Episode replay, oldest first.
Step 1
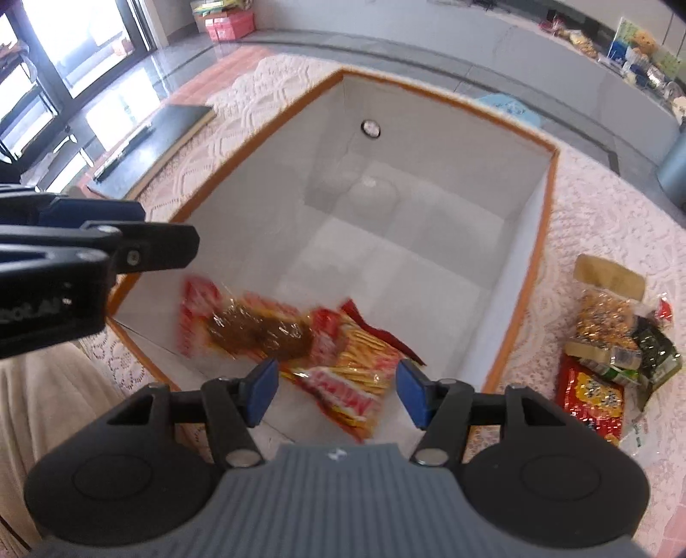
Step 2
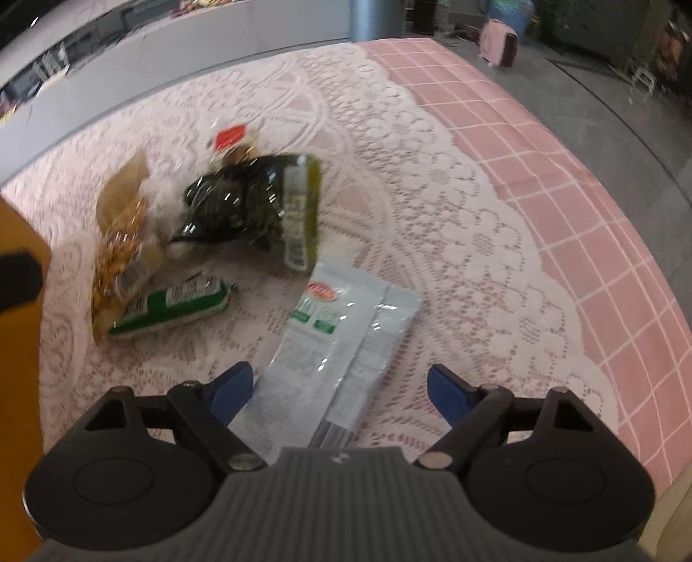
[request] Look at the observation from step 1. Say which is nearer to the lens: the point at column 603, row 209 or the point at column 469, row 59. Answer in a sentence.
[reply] Between the point at column 603, row 209 and the point at column 469, row 59, the one closer to the camera is the point at column 603, row 209.
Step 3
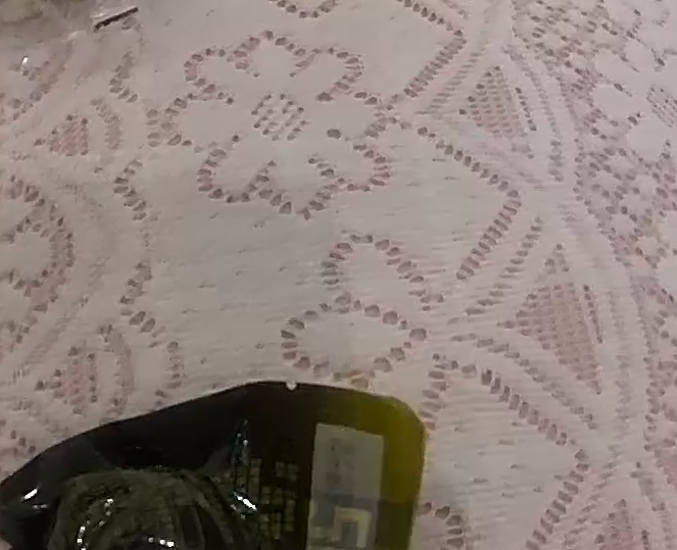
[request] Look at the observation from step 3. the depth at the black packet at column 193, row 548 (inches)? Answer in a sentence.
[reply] The distance between the lens and the black packet at column 193, row 548 is 5 inches.
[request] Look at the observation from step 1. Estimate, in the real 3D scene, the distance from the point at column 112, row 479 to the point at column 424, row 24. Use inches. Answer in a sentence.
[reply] Measured in 3D, the distance from the point at column 112, row 479 to the point at column 424, row 24 is 68 inches.
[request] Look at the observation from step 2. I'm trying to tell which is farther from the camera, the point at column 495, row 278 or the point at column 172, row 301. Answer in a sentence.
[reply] Comparing the point at column 172, row 301 and the point at column 495, row 278, the more distant object is the point at column 495, row 278.
